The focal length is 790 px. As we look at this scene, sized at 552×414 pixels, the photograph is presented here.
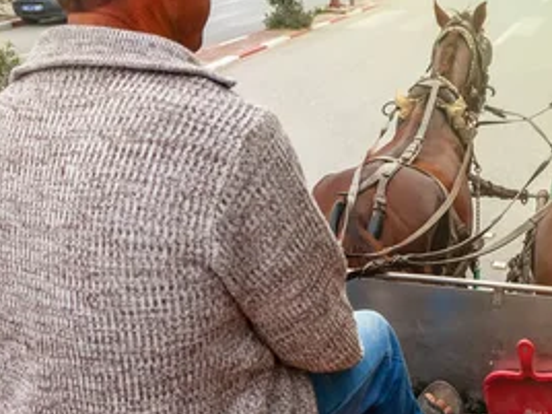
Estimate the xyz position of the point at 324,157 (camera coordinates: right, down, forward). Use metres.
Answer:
(0.49, -0.49, 7.87)

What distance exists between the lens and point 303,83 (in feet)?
37.5

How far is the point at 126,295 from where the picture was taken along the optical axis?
4.49ft

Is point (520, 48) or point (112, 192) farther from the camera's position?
point (520, 48)

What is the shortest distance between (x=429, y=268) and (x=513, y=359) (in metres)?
0.90

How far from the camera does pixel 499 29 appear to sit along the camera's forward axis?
50.2 ft

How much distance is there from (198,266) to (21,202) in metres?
0.34

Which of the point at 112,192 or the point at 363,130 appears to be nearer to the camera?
the point at 112,192

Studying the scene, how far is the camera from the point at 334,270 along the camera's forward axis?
1516 mm

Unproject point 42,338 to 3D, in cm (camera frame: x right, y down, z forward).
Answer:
(-41, 23, 148)

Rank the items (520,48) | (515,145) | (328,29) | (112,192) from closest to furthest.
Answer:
(112,192) → (515,145) → (520,48) → (328,29)

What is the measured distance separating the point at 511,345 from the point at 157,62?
77.6 inches

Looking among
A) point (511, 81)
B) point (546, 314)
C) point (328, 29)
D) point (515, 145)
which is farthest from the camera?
point (328, 29)

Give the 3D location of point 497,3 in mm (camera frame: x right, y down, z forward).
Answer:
(5526, -5109, 19199)

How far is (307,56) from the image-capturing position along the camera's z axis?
44.7 feet

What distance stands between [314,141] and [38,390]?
7048 mm

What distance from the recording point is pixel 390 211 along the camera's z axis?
3.70 m

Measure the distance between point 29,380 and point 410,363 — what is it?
5.95ft

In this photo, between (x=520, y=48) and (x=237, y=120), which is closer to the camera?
(x=237, y=120)

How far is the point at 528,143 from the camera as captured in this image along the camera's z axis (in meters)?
8.19

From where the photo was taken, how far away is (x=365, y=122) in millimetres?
9070

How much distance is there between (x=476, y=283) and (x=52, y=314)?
5.87 ft

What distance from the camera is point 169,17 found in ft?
5.06
